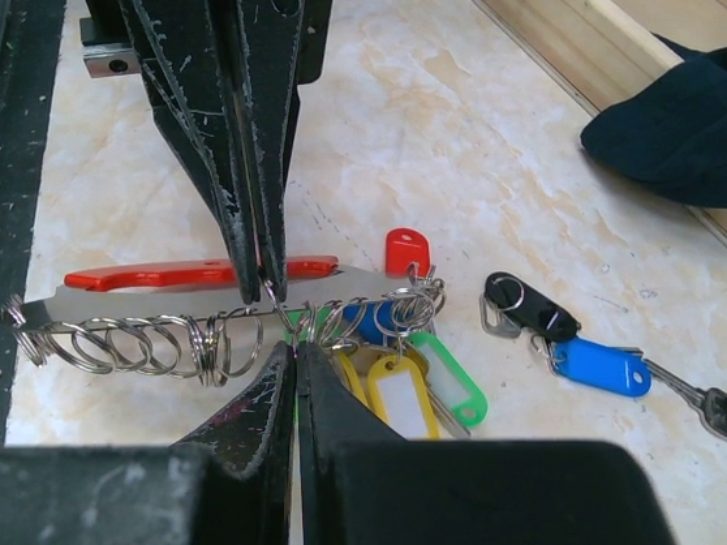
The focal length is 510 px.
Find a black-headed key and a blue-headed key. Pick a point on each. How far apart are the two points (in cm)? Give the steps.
Black-headed key: pixel (523, 304), depth ≈ 24.8 cm
Blue-headed key: pixel (601, 365), depth ≈ 24.1 cm
Gap across the image ≈ 4.5 cm
Depth gap = 24.8 - 24.1 = 0.7 cm
Distance = √(gap across the image² + depth gap²) = √(4.5² + 0.7²) = 4.6 cm
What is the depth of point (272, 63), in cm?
12.3
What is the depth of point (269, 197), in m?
0.138
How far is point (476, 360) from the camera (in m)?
0.238
